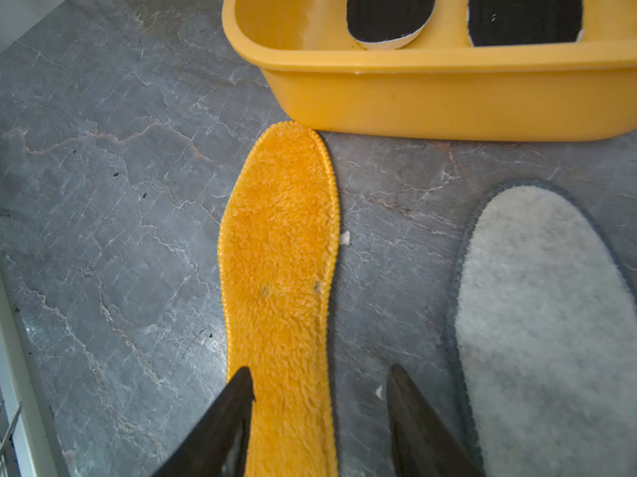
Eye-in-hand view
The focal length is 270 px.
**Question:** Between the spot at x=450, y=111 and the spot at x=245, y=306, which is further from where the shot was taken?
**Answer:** spot at x=245, y=306

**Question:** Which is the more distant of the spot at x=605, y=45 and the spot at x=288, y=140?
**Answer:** spot at x=288, y=140

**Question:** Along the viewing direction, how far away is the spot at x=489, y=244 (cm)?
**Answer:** 14.4

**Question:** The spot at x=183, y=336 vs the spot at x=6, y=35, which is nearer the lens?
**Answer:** spot at x=183, y=336

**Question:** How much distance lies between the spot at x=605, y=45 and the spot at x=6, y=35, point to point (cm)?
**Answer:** 63.5

